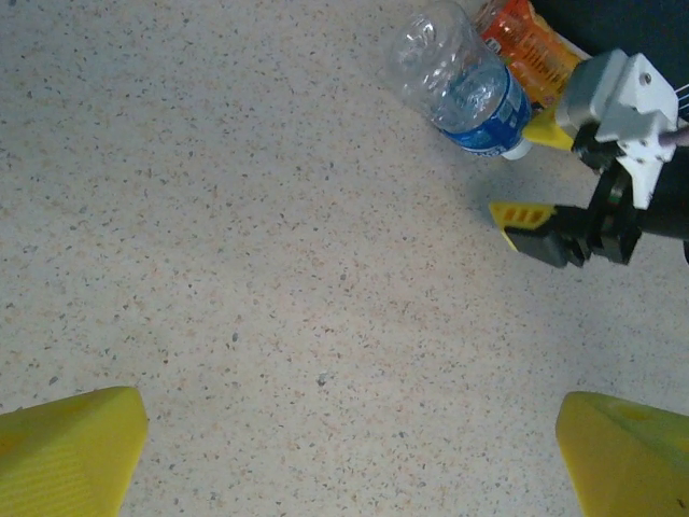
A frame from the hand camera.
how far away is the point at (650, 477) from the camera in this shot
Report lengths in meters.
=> 0.066 meters.
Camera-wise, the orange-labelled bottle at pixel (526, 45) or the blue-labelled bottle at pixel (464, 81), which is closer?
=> The blue-labelled bottle.
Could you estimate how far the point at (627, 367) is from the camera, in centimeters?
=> 41.3 centimeters.
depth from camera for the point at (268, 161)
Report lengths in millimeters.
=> 290 millimeters.
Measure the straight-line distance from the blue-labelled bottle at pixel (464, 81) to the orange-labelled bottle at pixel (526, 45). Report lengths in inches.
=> 4.0 inches.
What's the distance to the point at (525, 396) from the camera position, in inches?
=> 13.8 inches.
